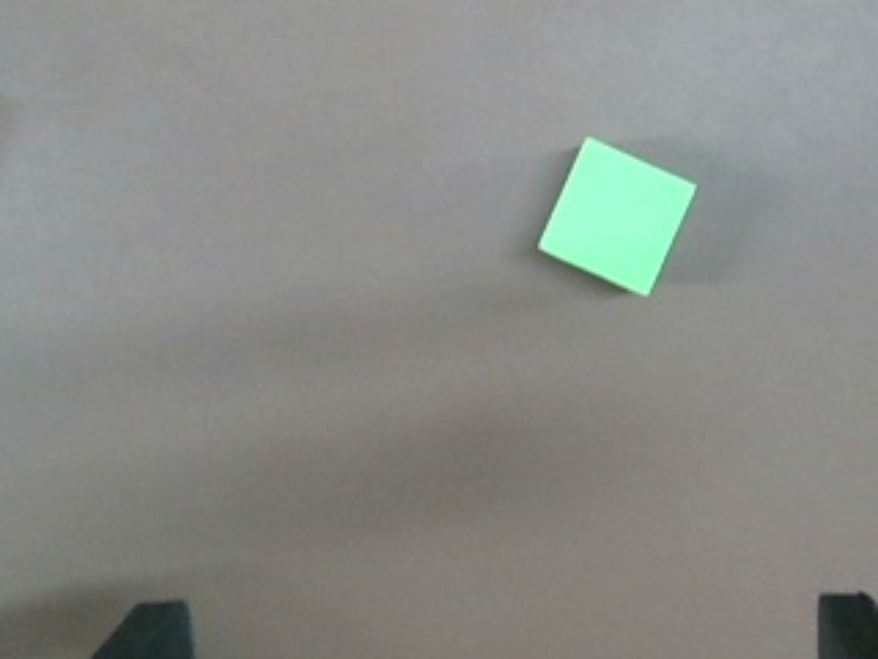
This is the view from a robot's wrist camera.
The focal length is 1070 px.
What would it take, sideways and vertically, for the arm to point at the green block?
a) left: 3.3 cm / down: 2.3 cm
b) right: 3.3 cm / up: 2.3 cm
c) left: 3.3 cm / up: 2.3 cm
d) right: 3.3 cm / down: 2.3 cm
Answer: b
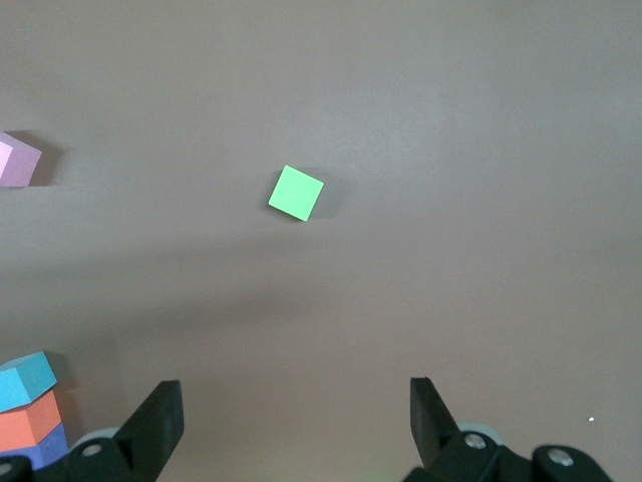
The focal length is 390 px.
What would it take, sideways and vertically, for the arm to point at the green block near (295,195)?
a) left: 2.5 cm / down: 8.1 cm
b) right: 2.5 cm / down: 8.1 cm
c) right: 2.5 cm / up: 8.1 cm
d) left: 2.5 cm / up: 8.1 cm
Answer: d
